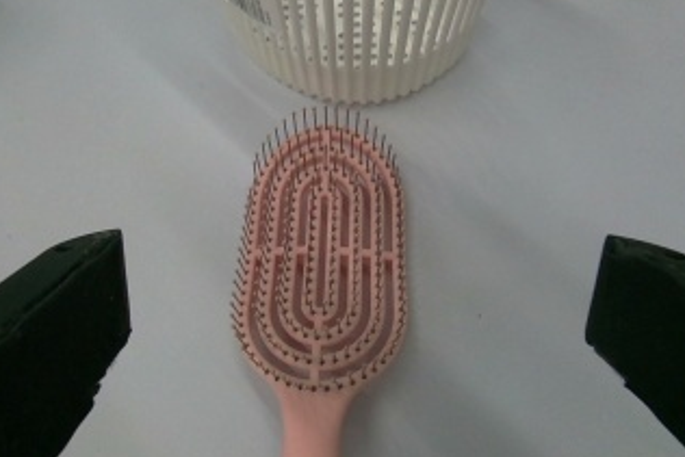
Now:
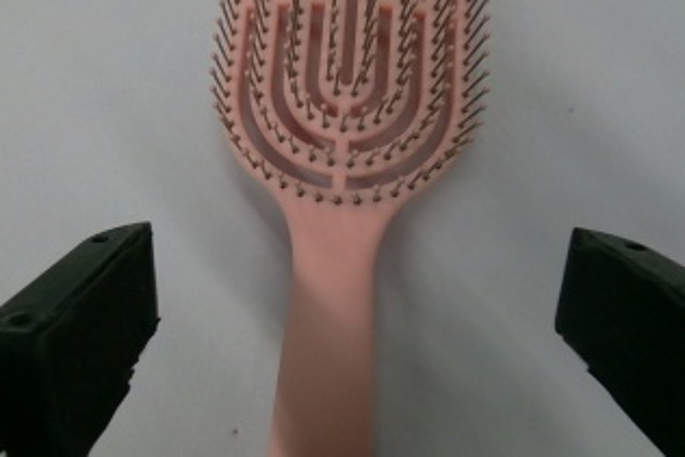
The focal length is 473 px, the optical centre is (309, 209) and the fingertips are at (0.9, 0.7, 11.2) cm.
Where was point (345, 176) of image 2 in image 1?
[318, 371]
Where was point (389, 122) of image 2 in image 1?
[348, 331]
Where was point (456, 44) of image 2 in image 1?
[392, 276]
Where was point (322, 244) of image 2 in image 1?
[303, 419]
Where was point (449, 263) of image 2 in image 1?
[403, 435]
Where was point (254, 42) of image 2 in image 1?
[259, 279]
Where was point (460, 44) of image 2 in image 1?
[395, 275]
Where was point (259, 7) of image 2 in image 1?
[262, 257]
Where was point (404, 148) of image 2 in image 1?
[359, 349]
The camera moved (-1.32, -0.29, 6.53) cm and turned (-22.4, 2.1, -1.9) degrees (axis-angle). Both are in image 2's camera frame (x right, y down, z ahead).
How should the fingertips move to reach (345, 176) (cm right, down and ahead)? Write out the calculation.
Same point in image 1: (318, 371)
Lens distortion: small
Corrected for the turn = (318, 371) rotated by (22.4, -2.1, 1.9) degrees = (298, 180)
Disparity in x = 298 - 345 = -47 px
Pixels from centre = 298 - 309 = -11 px
Depth = (focal length * move right - pixels from centre * move ahead) / disparity = (473 * (-1.32) - (-11) * 6.53) / (-47) = (-624.36 - (-71.83)) / (-47) = -552.53 / (-47) = 11.8 cm
Right of the camera = (x - centre x) * depth / focal length = (345 - 309) * 11.8 / 473 = 0.9 cm
Down from the camera = (y - centre y) * depth / focal length = (176 - 209) * 11.8 / 473 = -0.8 cm
From the fingertips = (right, down, depth) - fingertips = (0.9, -0.8, 11.8) - (0.9, 0.7, 11.2) = (0.0, -1.5, 0.6) cm
Would closing now pinch that exact spot? maybe
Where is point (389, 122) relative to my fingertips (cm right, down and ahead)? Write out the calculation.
Same point in image 1: (348, 331)
Lens distortion: small
Corrected for the turn = (348, 331) rotated by (22.4, -2.1, 1.9) degrees = (329, 144)
Disparity in x = 329 - 389 = -60 px
Pixels from centre = 329 - 309 = 20 px
Depth = (focal length * move right - pixels from centre * move ahead) / disparity = (473 * (-1.32) - 20 * 6.53) / (-60) = (-624.36 - 130.6) / (-60) = -754.96 / (-60) = 12.6 cm
Right of the camera = (x - centre x) * depth / focal length = (389 - 309) * 12.6 / 473 = 2.1 cm
Down from the camera = (y - centre y) * depth / focal length = (122 - 209) * 12.6 / 473 = -2.3 cm
From the fingertips = (right, down, depth) - fingertips = (2.1, -2.3, 12.6) - (0.9, 0.7, 11.2) = (1.2, -3.0, 1.4) cm
Would closing now pinch that exact spot? no
